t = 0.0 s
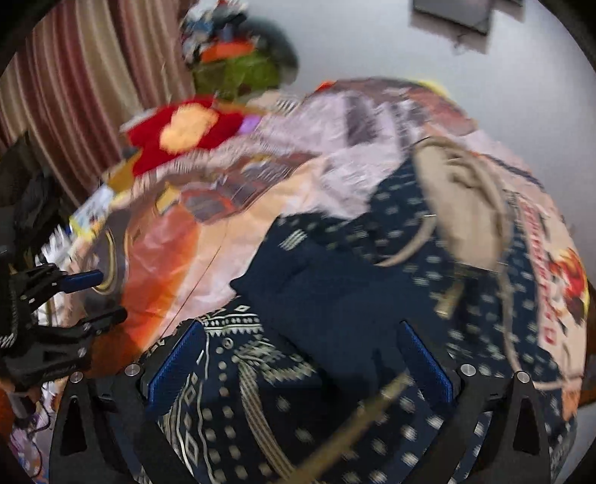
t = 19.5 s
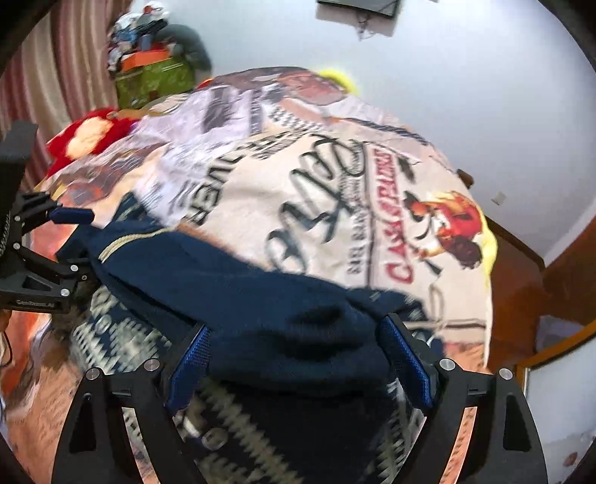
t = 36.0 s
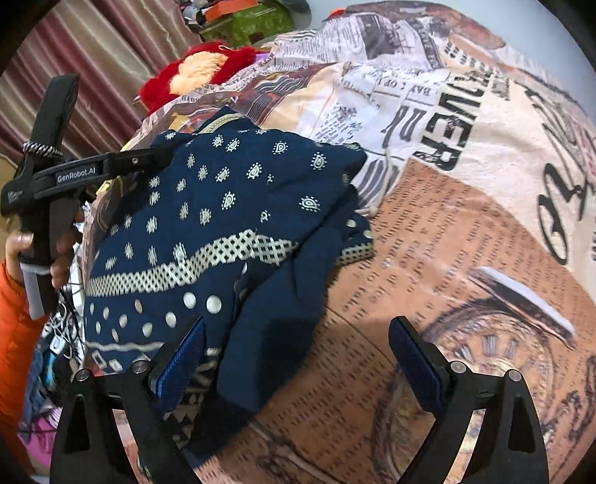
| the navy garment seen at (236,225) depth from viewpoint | 13.2 centimeters |
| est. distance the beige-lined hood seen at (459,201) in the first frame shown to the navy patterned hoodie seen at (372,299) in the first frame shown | 17.5 centimeters |
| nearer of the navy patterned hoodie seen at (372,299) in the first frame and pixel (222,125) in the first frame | the navy patterned hoodie seen at (372,299) in the first frame |
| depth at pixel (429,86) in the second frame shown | 89.2 centimeters |
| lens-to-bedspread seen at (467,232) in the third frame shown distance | 13.8 centimeters |
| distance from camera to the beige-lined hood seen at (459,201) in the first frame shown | 23.9 centimeters |
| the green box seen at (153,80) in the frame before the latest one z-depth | 96.0 centimeters |
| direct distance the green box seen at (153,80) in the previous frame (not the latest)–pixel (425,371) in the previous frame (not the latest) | 166.8 centimeters |
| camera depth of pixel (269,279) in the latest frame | 12.6 centimeters |
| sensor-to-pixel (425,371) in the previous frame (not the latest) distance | 6.3 centimeters |
